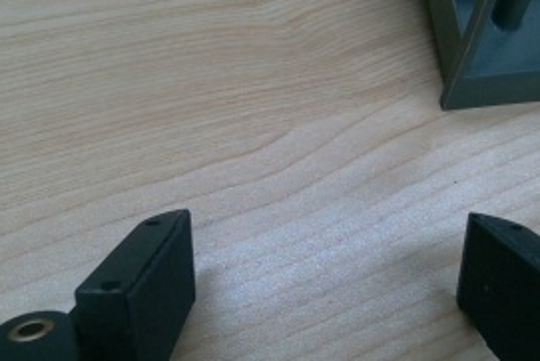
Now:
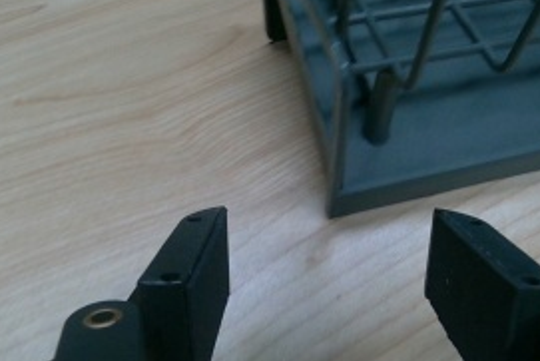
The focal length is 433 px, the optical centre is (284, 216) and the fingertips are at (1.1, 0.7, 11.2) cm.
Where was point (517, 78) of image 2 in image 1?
out of view
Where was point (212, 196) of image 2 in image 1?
[319, 79]
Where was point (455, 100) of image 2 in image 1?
out of view
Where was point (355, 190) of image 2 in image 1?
[476, 83]
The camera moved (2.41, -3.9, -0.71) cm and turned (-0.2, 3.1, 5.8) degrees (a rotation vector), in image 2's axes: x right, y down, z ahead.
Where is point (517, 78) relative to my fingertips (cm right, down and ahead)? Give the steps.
Same point in image 1: out of view, so can't triangulate
Depth by eye ~ 16.1 cm
Right of the camera = (x - centre x) * depth / focal length = (517 - 284) * 16.1 / 433 = 8.7 cm
Down from the camera = (y - centre y) * depth / focal length = (78 - 216) * 16.1 / 433 = -5.1 cm
Offset = (right, down, depth) - fingertips = (8.7, -5.1, 16.1) - (1.1, 0.7, 11.2) = (7.6, -5.8, 4.9) cm
Is that point where the fingertips would close? no
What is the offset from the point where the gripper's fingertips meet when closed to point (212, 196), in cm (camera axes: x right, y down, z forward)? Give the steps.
Same point in image 1: (319, 79)
Lens distortion: small
Corrected for the turn = (319, 79) rotated by (0.2, -3.1, -5.8) degrees = (281, 76)
Disparity in y = 76 - 196 = -120 px
Pixels from centre = 76 - 216 = -140 px
Depth = (focal length * move down - pixels from centre * move ahead) / disparity = (433 * (-3.9) - (-140) * (-0.71)) / (-120) = (-1688.7 - 99.4) / (-120) = -1788.1 / (-120) = 14.9 cm
Right of the camera = (x - centre x) * depth / focal length = (212 - 284) * 14.9 / 433 = -2.5 cm
Down from the camera = (y - centre y) * depth / focal length = (196 - 216) * 14.9 / 433 = -0.7 cm
Offset = (right, down, depth) - fingertips = (-2.5, -0.7, 14.9) - (1.1, 0.7, 11.2) = (-3.6, -1.4, 3.7) cm
Is that point where the fingertips would close? no
